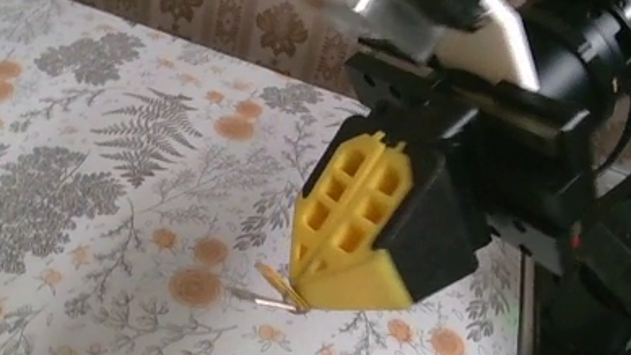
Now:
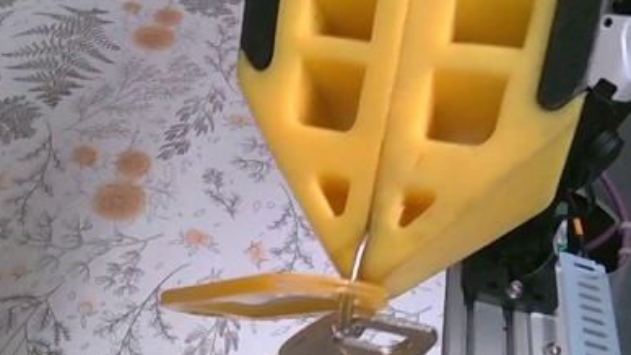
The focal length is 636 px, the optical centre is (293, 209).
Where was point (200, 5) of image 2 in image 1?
[279, 101]
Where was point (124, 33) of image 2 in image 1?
[206, 121]
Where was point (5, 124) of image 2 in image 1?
[90, 199]
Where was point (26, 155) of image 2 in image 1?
[109, 232]
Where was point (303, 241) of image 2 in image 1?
[374, 348]
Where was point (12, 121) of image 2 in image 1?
[97, 196]
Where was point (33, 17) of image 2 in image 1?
[122, 97]
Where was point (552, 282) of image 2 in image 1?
out of view
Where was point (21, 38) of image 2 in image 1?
[111, 116]
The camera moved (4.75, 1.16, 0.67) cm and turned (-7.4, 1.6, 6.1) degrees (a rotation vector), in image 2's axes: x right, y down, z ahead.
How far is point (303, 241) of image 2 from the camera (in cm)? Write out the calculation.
Match in image 1: (374, 348)
Lens distortion: small
With the camera's turn undone = (374, 348) rotated by (7.4, -1.6, -6.1) degrees = (364, 255)
Disparity in x = 364 - 303 = 61 px
Pixels from centre = 364 - 293 = 71 px
Depth = (focal length * move right - pixels from centre * move ahead) / disparity = (636 * 4.75 - 71 * 0.67) / 61 = (3021 - 47.57) / 61 = 2973.43 / 61 = 48.7 cm
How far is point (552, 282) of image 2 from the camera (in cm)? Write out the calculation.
Match in image 1: out of view, so can't triangulate
Depth by eye ≈ 48.4 cm
